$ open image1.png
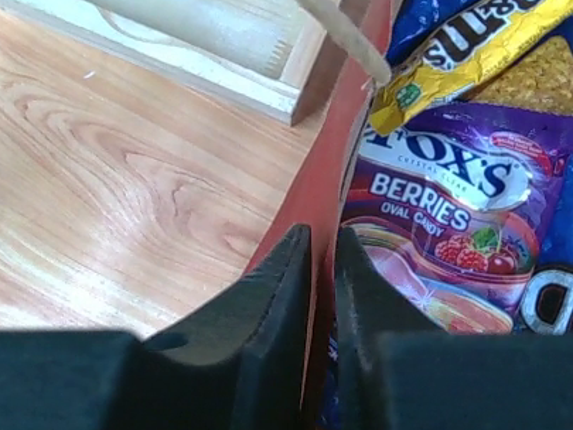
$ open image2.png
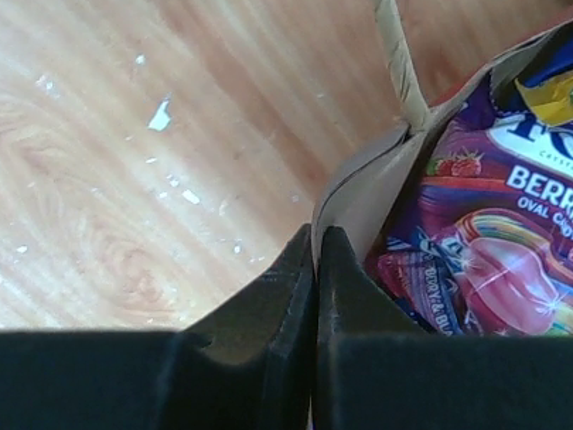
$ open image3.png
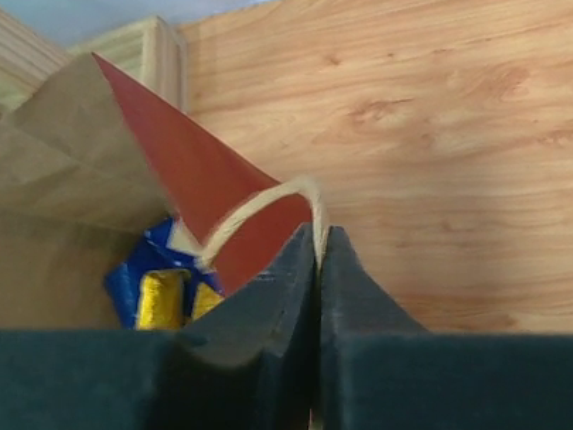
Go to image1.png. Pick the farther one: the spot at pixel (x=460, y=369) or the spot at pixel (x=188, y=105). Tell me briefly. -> The spot at pixel (x=188, y=105), I'd say.
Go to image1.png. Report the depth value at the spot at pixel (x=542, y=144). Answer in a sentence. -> It's 0.255 m away.
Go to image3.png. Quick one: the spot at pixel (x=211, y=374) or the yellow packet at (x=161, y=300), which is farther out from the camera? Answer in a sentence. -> I think the yellow packet at (x=161, y=300).
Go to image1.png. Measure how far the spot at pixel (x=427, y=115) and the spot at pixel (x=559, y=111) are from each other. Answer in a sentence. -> The distance is about 0.068 m.
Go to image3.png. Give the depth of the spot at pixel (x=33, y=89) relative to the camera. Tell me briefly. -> 0.421 m or so.
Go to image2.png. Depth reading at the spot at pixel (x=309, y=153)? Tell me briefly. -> Maybe 0.291 m.
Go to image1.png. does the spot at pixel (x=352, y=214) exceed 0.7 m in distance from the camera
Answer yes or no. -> No.
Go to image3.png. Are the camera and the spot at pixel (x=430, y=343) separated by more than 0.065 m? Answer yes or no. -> No.
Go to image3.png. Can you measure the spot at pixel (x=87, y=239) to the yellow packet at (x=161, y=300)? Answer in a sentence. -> That's roughly 0.071 m.
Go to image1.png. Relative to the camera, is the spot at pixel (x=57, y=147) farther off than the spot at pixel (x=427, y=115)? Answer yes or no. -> Yes.
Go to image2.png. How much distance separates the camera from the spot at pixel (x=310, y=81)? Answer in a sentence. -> The camera is 0.279 m from the spot at pixel (x=310, y=81).
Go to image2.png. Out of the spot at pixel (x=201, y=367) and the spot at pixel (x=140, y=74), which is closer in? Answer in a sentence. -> The spot at pixel (x=201, y=367) is the nearer one.
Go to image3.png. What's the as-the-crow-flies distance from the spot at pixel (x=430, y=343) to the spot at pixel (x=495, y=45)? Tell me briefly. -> Close to 0.468 m.
